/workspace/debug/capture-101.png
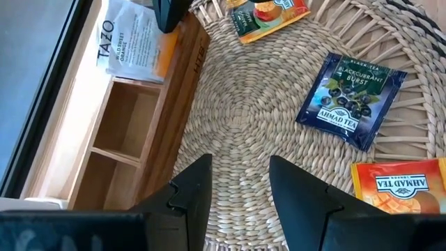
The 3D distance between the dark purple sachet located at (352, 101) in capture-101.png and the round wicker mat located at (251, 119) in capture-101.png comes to nine centimetres.
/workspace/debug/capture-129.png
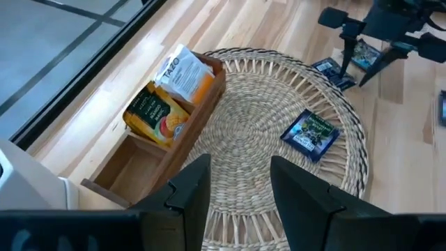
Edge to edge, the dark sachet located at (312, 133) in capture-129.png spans six centimetres.
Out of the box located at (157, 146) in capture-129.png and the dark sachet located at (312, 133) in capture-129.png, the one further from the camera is the dark sachet.
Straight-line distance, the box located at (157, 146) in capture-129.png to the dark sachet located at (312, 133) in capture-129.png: twenty-two centimetres.
